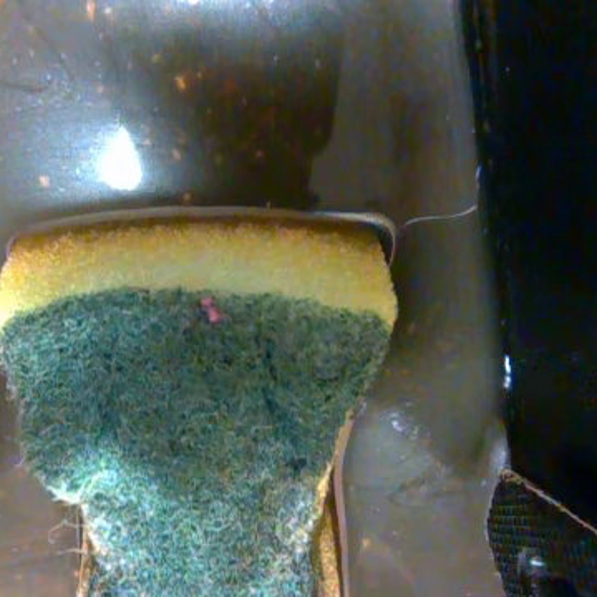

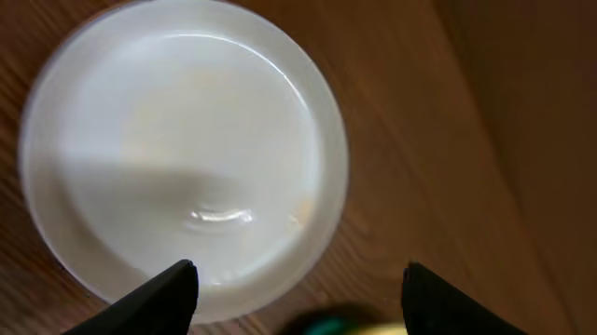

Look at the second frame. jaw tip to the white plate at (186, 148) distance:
13 cm
